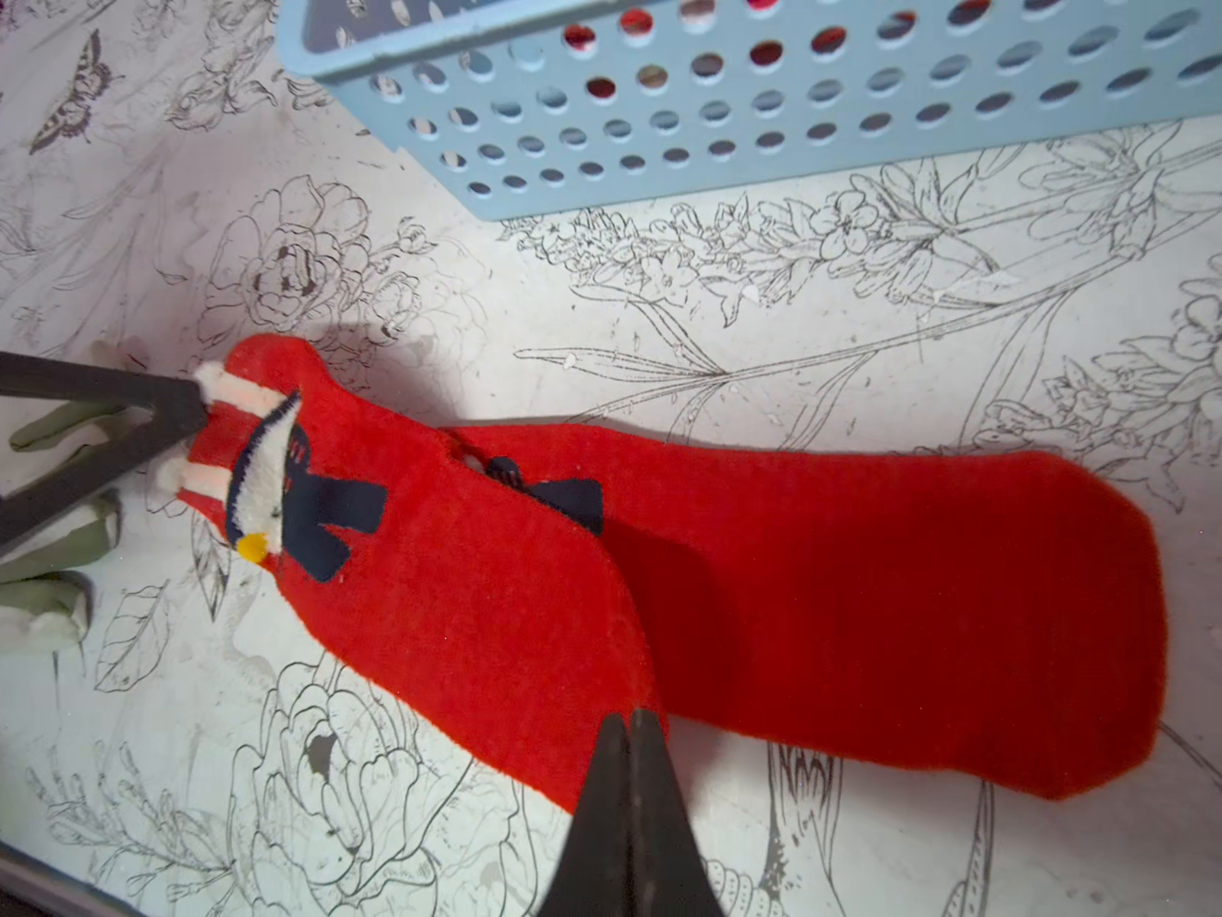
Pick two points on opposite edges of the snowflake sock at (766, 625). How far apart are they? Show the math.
Real span ≈ 28.9 cm
Edge pixels: (234, 544), (1163, 686)
Span in the image = √((1163 - 234)² + (686 - 544)²) = 940 px
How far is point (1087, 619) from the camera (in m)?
0.128
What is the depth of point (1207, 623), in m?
0.128
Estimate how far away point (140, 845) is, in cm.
21.7
